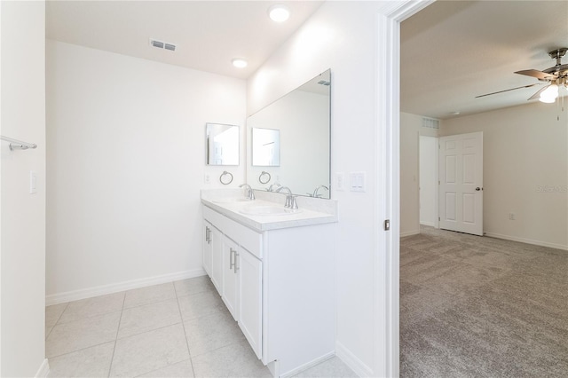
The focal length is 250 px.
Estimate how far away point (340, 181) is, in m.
1.638
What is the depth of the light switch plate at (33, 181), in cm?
135.2
